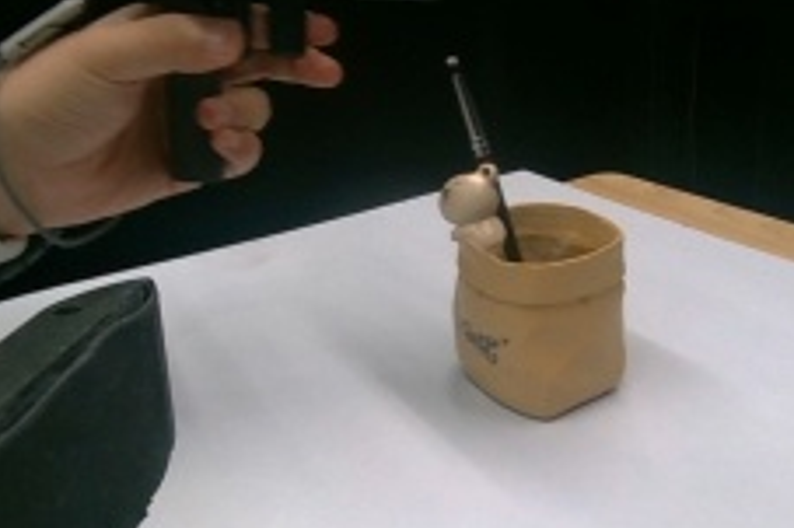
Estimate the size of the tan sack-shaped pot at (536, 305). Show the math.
Physical span ~ 10.5 cm
Opposite edges: (540, 204), (540, 417)
Span in the image = 417 - 204 = 213 px
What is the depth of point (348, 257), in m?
0.539
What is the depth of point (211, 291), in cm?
49.6
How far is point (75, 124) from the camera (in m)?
0.294
